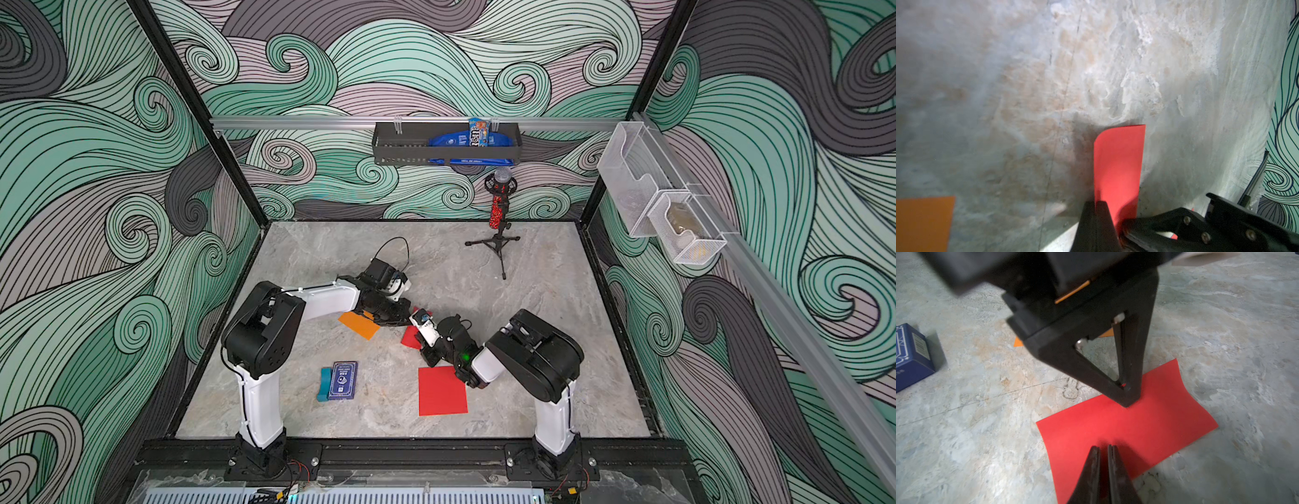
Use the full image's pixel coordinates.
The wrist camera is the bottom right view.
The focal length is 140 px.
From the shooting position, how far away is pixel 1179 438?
4.00 inches

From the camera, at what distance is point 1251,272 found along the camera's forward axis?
219 mm

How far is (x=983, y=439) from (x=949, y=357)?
10.5 cm

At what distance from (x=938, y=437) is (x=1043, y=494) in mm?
96

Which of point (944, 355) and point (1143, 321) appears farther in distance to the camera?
point (944, 355)

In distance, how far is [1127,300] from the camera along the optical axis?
6.3 cm

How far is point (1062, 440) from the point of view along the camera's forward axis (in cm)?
10.3

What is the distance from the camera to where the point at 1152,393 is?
4.65 inches

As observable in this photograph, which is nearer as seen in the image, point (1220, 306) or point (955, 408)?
point (955, 408)

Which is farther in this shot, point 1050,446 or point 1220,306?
point 1220,306

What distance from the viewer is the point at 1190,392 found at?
120 millimetres

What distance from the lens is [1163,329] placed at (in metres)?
0.159

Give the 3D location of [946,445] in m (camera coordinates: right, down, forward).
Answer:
(-0.117, 0.049, 0.106)

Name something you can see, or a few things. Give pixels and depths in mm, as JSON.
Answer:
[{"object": "red paper", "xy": [1146, 426], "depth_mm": 105}]

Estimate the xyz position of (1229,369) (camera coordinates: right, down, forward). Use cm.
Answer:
(11.9, -0.6, 13.1)

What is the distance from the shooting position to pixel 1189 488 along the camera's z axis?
8.8 cm

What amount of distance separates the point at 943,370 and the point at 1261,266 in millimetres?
457

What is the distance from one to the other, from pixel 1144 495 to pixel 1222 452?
6.2 centimetres
